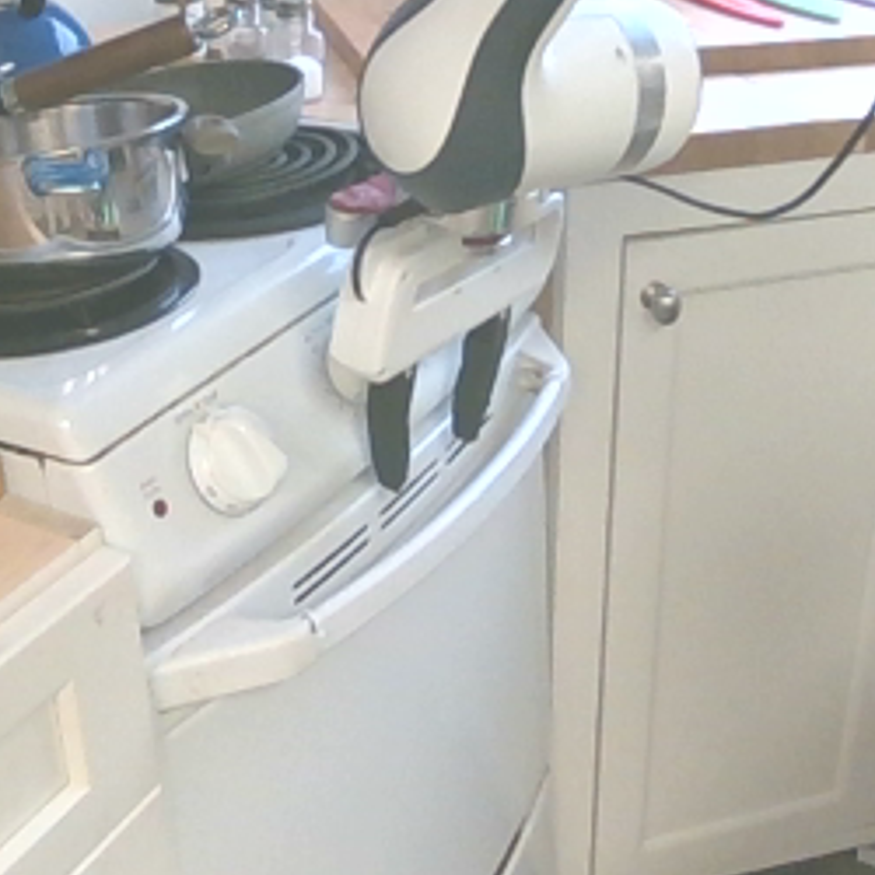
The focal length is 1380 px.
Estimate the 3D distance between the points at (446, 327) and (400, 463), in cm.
9.1
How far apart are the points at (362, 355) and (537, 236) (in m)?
0.172
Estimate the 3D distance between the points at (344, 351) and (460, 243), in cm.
9.3
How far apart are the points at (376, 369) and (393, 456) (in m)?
0.092
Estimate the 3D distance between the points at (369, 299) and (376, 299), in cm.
0.5
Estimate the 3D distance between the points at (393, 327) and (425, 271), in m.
0.037
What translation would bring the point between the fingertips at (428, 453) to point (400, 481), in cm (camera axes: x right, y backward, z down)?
-2.0, 4.4, 1.1
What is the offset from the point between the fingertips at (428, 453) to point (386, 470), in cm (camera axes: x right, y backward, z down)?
-2.8, 4.1, 0.5
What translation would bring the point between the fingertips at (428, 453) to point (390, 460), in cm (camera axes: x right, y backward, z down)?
-2.6, 4.7, -0.2
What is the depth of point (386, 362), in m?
0.766
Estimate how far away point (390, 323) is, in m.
0.756
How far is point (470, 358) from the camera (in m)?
0.894
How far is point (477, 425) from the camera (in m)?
0.906
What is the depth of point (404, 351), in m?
0.778
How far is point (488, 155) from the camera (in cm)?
62.1
